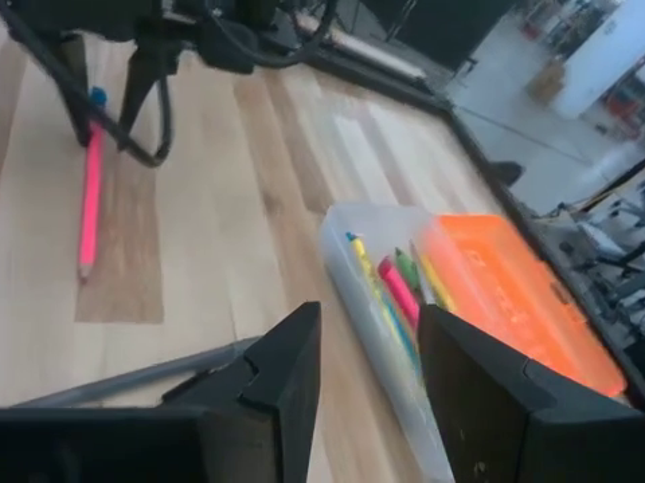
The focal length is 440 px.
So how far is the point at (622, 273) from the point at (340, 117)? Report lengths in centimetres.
327.3

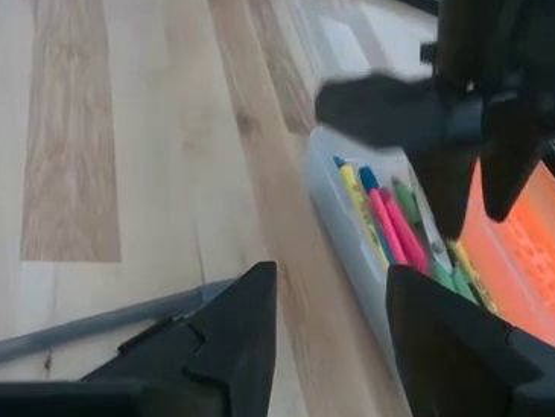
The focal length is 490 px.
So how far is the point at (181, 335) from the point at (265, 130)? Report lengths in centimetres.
30.6

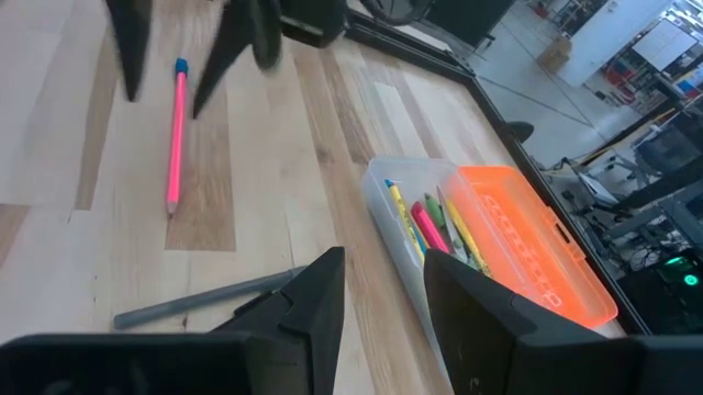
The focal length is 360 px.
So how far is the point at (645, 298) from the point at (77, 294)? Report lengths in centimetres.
305.7

